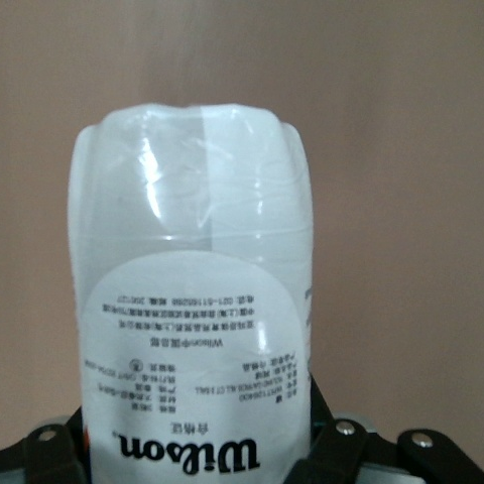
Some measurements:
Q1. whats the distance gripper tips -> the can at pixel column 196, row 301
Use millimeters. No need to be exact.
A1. 81

